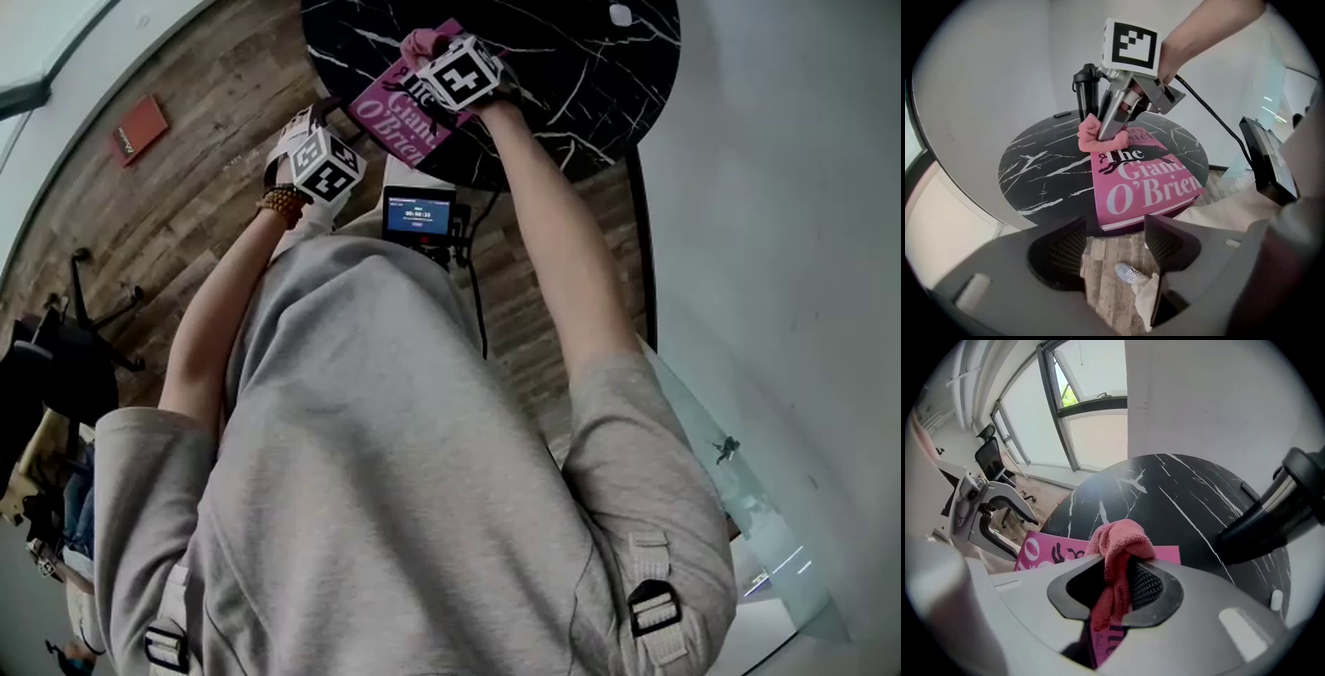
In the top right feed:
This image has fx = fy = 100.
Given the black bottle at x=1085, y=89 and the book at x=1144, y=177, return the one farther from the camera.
The black bottle.

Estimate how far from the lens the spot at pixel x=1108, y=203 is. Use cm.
10.8cm.

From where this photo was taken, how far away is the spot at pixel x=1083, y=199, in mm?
142mm.

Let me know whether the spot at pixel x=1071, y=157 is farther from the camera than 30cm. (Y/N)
N.

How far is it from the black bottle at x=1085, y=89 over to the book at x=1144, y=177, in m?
0.319m.

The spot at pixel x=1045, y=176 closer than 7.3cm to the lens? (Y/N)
N.

